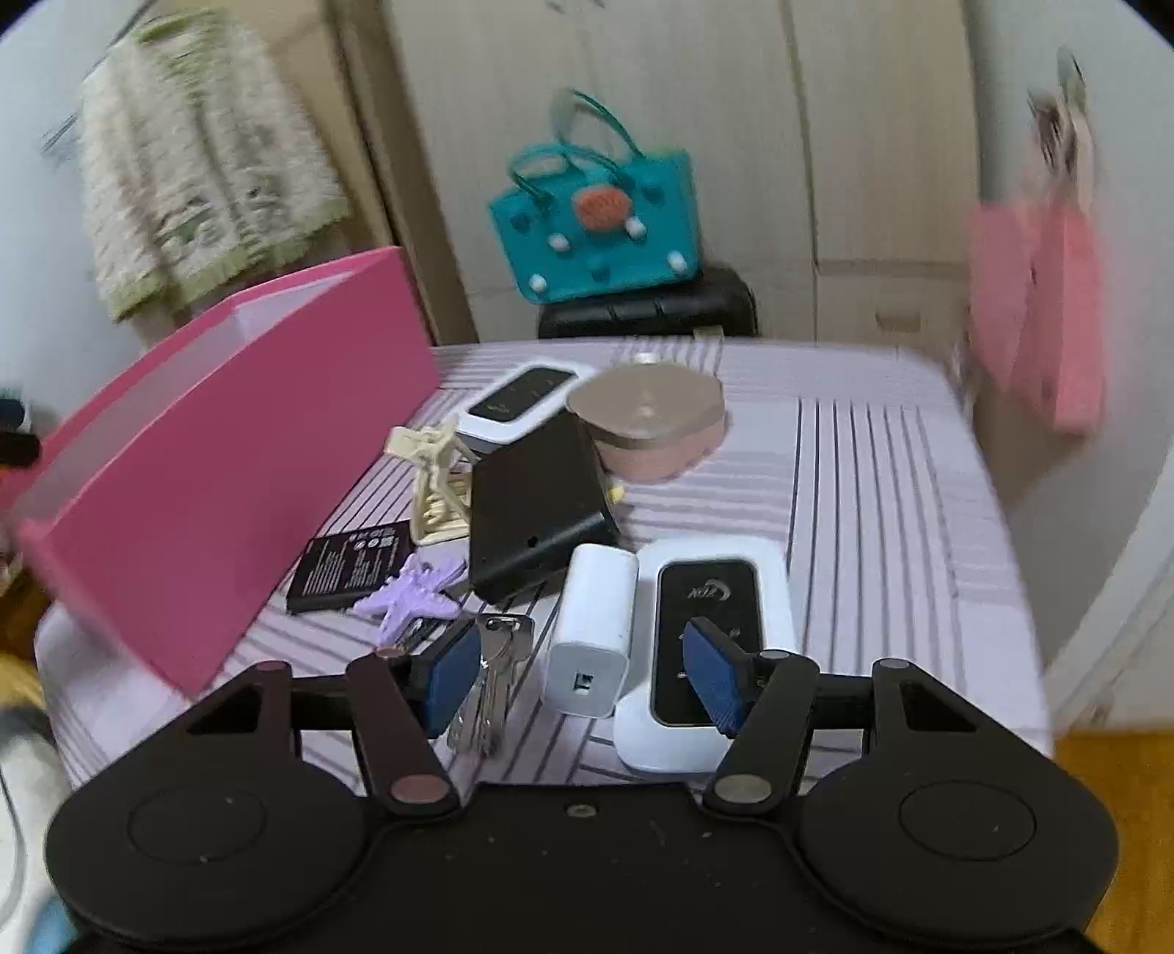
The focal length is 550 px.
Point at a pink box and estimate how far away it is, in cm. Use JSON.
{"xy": [221, 456], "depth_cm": 22.0}
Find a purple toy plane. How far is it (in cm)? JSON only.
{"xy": [412, 595], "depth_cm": 21.6}
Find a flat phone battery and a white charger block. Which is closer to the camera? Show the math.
Flat phone battery: pixel (349, 566), depth ≈ 25.4 cm
White charger block: pixel (590, 639), depth ≈ 15.7 cm
Depths: 15.7 < 25.4
Answer: white charger block
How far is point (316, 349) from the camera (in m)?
0.272
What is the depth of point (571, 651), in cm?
15.9
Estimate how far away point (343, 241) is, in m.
1.123
